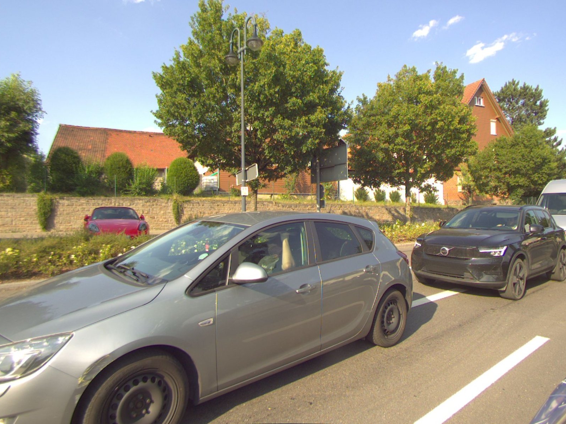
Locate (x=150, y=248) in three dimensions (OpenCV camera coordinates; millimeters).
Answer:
(-1290, 345, 3465)

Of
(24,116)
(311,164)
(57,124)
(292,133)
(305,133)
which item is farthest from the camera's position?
(57,124)

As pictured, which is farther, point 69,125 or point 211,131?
point 69,125

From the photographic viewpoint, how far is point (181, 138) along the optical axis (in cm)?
1317

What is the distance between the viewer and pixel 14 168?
2200cm

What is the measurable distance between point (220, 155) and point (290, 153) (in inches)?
103

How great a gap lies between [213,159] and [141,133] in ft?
110

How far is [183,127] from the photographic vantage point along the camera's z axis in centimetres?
1239

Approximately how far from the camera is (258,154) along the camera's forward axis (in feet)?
46.4

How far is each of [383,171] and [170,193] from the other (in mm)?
13740

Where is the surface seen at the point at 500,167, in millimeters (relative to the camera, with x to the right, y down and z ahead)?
(14689, -2886, 23394)

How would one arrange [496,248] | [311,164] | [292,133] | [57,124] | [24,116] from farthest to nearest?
[57,124] → [24,116] → [311,164] → [292,133] → [496,248]

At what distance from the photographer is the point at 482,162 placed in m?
24.5

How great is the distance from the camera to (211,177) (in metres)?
25.9

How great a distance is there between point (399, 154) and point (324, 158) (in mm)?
5017

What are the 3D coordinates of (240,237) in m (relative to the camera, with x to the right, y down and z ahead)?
(-0.33, 0.19, 2.79)

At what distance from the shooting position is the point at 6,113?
1940 cm

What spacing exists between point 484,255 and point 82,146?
40.3m

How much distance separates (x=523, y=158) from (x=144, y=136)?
38319 millimetres

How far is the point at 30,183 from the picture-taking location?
65.7 feet

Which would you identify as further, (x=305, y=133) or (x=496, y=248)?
(x=305, y=133)

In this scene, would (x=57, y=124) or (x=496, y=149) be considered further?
(x=57, y=124)

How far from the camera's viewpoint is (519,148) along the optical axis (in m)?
22.2
